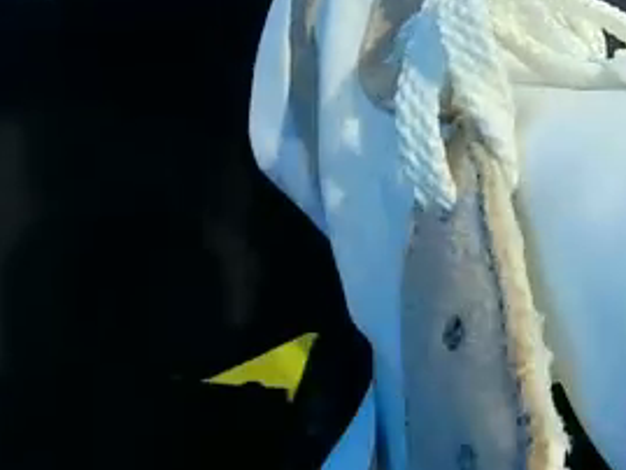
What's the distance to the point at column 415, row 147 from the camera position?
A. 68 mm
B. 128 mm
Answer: A
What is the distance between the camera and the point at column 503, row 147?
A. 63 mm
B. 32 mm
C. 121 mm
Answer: A
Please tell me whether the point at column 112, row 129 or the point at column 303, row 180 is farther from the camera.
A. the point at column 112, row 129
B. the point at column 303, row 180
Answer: A
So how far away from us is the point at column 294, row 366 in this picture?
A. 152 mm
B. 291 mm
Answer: A
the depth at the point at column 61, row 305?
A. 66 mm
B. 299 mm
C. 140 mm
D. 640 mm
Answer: C
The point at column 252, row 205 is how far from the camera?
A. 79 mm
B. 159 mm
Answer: B
